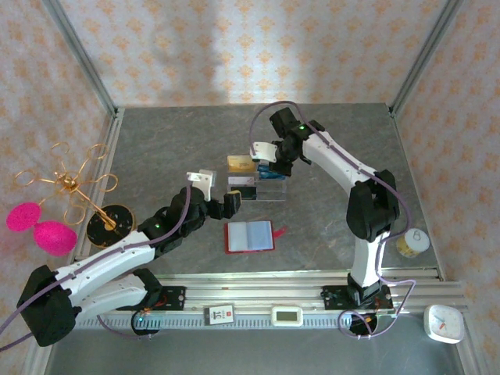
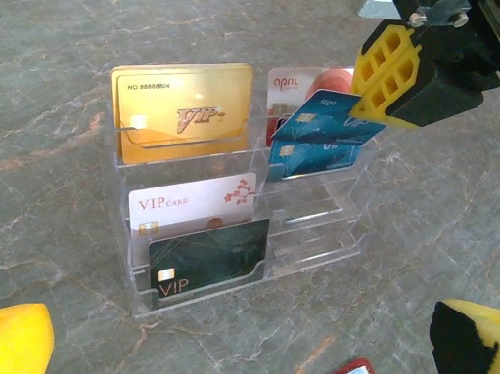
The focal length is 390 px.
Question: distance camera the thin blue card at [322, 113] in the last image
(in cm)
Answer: 24.2cm.

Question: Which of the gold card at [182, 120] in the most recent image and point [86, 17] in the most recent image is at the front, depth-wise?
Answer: The gold card at [182, 120] in the most recent image.

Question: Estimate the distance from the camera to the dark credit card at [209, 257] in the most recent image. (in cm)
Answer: 25.7cm.

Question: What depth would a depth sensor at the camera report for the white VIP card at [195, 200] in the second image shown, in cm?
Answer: 24.5cm.

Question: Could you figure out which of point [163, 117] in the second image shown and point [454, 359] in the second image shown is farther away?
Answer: Point [163, 117] in the second image shown.

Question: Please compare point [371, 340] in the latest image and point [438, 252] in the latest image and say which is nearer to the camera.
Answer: Point [371, 340] in the latest image.

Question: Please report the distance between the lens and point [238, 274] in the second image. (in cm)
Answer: 27.8cm.

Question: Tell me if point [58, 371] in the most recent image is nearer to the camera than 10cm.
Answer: No.

